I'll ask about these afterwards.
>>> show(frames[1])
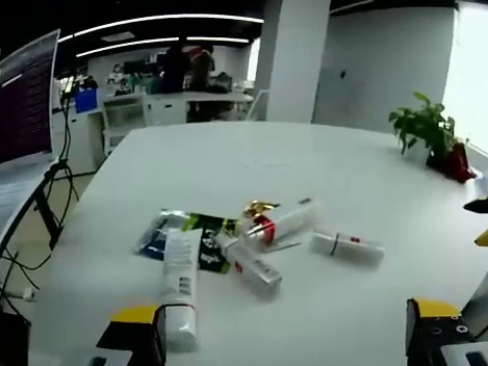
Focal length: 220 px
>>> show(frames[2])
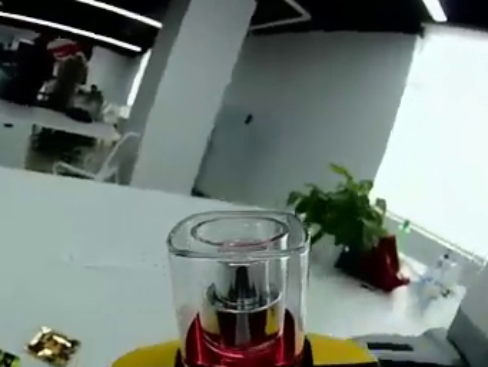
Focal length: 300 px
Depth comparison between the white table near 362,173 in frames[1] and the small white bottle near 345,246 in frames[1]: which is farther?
The white table.
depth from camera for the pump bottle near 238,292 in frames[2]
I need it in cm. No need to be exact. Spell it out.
Eight centimetres.
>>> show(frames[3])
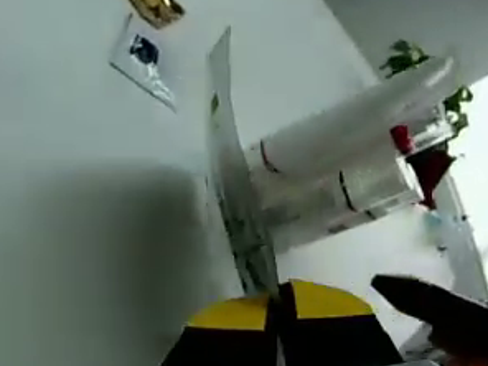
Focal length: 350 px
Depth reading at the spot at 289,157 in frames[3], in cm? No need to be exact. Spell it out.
Twenty-five centimetres.
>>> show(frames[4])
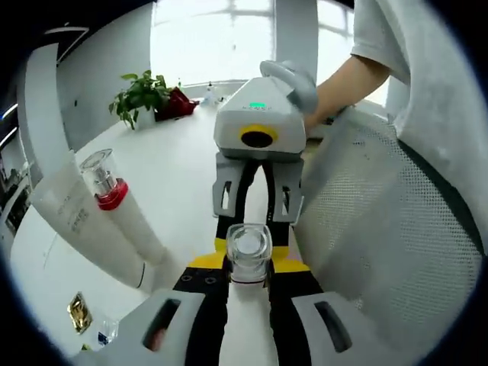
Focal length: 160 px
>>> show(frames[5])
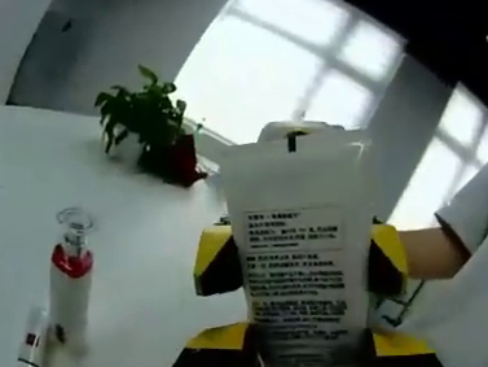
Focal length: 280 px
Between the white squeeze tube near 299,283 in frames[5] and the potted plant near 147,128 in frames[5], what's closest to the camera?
The white squeeze tube.
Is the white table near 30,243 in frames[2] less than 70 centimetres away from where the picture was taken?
Yes.
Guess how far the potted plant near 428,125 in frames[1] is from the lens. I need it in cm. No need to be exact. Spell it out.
Seventy-two centimetres.
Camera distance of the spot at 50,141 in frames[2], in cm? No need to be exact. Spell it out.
Two hundred thirty-nine centimetres.
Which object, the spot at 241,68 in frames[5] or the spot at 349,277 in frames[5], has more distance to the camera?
The spot at 241,68 in frames[5].
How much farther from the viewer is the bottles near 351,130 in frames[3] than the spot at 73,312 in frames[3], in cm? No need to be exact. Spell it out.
Nine centimetres.
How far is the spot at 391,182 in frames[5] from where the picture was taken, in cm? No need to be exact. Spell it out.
Two hundred thirty-seven centimetres.
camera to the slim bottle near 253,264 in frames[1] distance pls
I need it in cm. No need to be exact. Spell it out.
Twenty-six centimetres.
